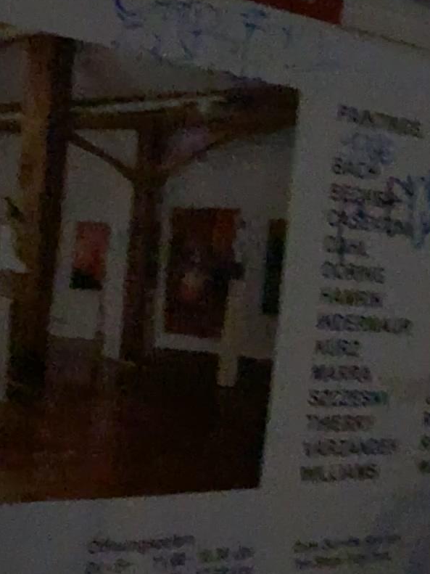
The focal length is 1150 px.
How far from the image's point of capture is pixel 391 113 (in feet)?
13.1

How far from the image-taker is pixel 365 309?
398 centimetres

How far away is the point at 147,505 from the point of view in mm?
3455

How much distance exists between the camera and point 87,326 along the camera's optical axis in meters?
3.27

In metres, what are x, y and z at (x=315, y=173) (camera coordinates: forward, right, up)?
(3.74, 0.33, 0.37)

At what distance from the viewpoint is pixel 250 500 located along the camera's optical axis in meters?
3.71

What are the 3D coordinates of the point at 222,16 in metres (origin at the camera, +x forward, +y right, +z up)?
(3.51, 0.02, 0.82)

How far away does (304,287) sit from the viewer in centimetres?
372

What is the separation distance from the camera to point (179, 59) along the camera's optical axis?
338 cm

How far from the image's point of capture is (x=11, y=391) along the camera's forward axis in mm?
3122

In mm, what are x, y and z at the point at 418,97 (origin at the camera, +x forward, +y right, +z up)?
(4045, 710, 659)

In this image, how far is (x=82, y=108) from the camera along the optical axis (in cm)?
323
